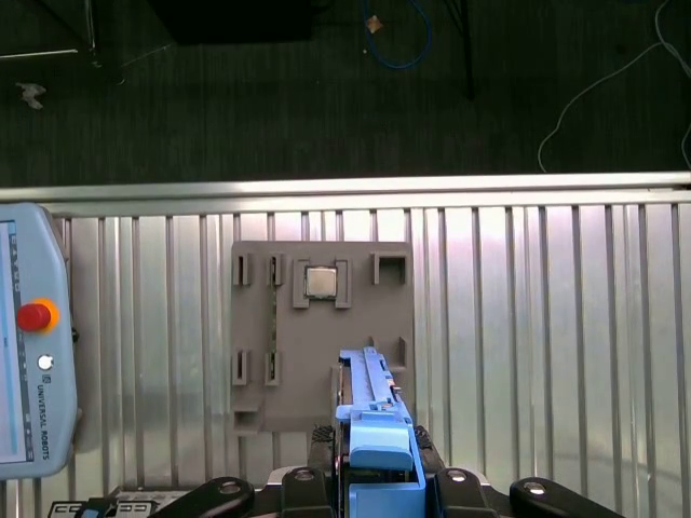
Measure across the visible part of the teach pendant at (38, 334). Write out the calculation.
True span ≈ 29.2 cm
Endpoints: (38, 205), (38, 477)
Span in the image = 477 − 205 = 272 px
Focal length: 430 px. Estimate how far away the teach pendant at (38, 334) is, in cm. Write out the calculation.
Distance = focal length × true span ÷ span in the image = 430 × 29.2 ÷ 272 = 46.2 cm
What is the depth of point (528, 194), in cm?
50.1
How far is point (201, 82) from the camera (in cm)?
133.6
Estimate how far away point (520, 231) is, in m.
0.50
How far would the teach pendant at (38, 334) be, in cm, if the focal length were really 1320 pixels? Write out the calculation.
Distance = focal length × true span ÷ span in the image = 1320 × 29.2 ÷ 272 = 141.7 cm
